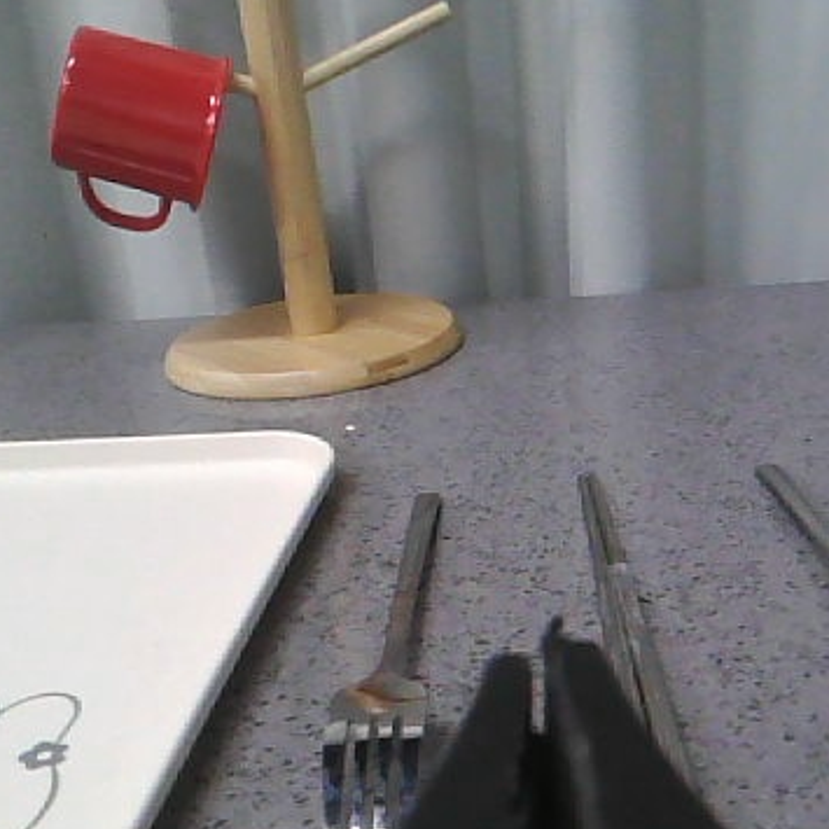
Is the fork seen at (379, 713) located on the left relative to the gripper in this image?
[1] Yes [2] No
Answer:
1
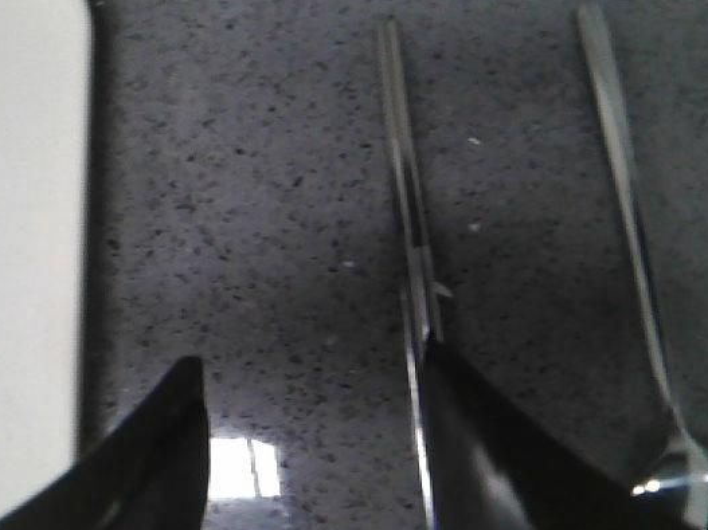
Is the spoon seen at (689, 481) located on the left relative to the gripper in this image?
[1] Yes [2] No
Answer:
2
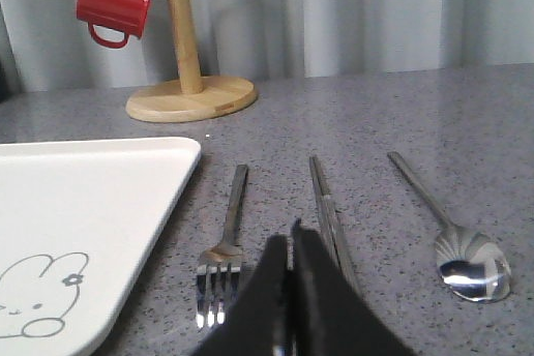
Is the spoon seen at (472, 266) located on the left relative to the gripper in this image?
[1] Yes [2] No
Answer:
2
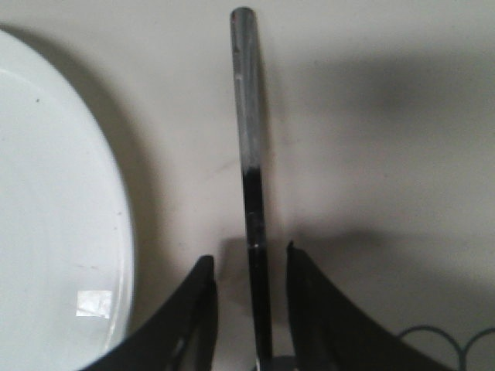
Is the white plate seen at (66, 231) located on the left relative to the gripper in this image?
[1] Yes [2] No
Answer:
1
